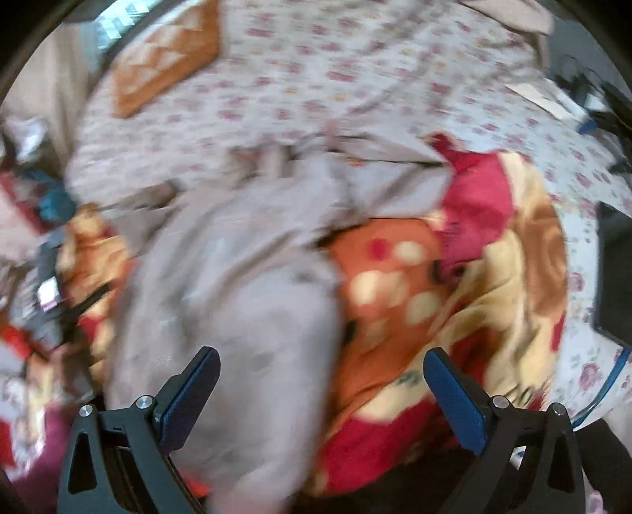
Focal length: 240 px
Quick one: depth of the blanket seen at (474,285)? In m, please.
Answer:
0.205 metres
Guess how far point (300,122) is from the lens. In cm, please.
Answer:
42.4 centimetres
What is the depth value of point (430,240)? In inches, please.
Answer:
11.0 inches
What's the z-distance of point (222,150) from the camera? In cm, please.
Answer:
47.4 centimetres
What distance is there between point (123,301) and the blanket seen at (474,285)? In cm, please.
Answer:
55.9 centimetres
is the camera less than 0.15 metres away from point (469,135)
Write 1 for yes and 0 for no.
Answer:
0
